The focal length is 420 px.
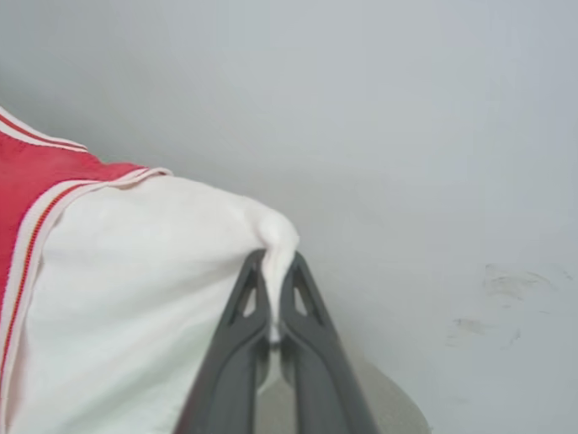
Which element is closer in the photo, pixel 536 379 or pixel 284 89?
pixel 284 89

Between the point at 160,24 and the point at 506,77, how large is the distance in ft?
1.255

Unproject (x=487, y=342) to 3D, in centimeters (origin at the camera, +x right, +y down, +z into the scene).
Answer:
(29.8, 18.9, 61.9)

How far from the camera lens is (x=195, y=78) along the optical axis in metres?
0.512

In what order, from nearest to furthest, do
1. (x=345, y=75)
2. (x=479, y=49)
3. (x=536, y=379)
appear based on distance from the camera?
(x=479, y=49), (x=345, y=75), (x=536, y=379)

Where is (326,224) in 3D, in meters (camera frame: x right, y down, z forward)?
(0.052, 0.011, 0.581)

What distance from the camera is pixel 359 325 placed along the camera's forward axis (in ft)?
2.219

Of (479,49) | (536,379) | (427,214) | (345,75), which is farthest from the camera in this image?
(536,379)

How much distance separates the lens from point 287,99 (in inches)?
19.49

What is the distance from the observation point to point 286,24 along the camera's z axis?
0.449 metres

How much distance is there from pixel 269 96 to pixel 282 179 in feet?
0.371

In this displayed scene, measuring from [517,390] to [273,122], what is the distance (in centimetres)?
57.3

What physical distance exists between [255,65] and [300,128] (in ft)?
0.295

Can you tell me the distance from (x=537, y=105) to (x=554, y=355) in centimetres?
38.1

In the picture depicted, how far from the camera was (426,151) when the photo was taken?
0.484 meters

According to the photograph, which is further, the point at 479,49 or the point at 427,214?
the point at 427,214

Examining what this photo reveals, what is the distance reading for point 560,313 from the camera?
55.5 cm

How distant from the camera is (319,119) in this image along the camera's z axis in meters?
0.498

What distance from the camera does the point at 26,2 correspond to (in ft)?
1.689

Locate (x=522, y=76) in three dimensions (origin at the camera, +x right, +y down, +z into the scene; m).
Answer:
(0.229, -0.137, 0.416)

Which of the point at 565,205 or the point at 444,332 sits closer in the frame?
the point at 565,205

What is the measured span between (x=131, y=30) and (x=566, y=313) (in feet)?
2.186

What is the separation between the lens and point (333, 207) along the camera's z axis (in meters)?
0.561
